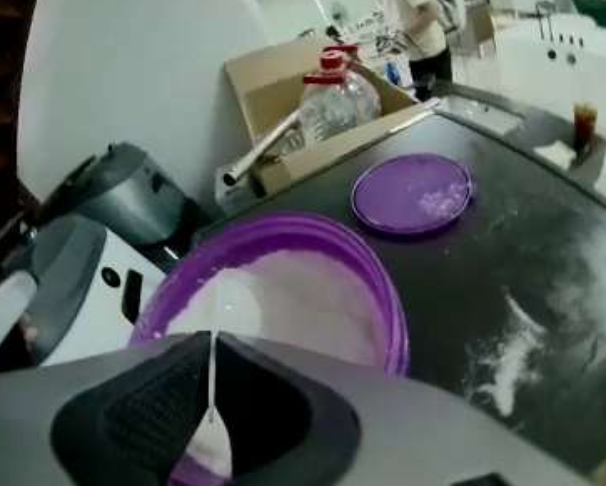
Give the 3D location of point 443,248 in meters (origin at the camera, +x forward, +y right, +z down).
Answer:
(0.301, 0.165, 0.008)

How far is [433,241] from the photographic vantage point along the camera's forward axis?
1.026 feet

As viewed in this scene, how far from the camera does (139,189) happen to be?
805 mm

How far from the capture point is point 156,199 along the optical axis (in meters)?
0.88

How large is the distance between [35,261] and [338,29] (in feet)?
21.84

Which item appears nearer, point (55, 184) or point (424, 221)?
point (424, 221)

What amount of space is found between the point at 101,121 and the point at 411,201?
1421 millimetres

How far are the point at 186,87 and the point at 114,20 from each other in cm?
49.7

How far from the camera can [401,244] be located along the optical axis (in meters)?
0.33

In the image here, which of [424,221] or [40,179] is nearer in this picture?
[424,221]

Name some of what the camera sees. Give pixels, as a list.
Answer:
- white scoop [212, 364]

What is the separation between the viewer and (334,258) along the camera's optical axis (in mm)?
168

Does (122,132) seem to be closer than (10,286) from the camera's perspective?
No

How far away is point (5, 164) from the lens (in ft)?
2.36

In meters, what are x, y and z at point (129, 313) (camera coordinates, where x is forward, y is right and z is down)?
(0.411, -0.327, 0.150)

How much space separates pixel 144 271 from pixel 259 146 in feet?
1.50

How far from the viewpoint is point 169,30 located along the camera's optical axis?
81.9 cm

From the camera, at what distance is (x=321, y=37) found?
104.8 centimetres
